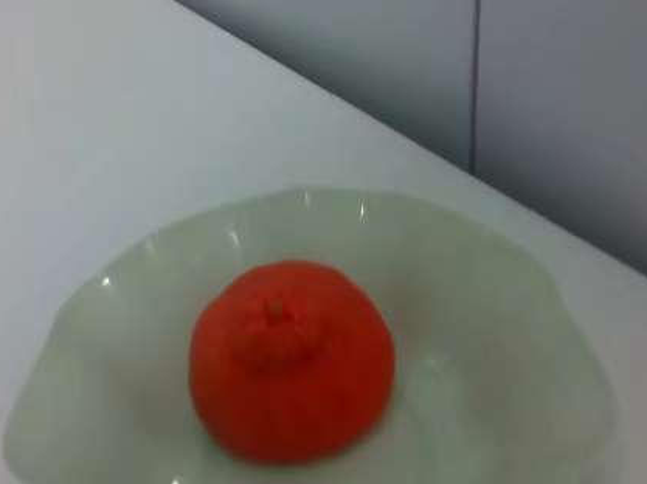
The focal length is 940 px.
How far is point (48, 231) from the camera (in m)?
0.493
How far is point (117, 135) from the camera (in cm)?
55.2
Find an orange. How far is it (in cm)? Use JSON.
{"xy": [290, 359], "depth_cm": 34.2}
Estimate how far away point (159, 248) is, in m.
0.395
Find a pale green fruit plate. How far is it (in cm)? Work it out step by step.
Position in the image: (503, 304)
Endpoints: (25, 386), (607, 386)
Size in pixels = 607 - 25 = 582 px
Real size ≈ 23.3 cm
Depth = focal length · real size / size in pixels = 940 · 23.3 / 582 = 37.6 cm
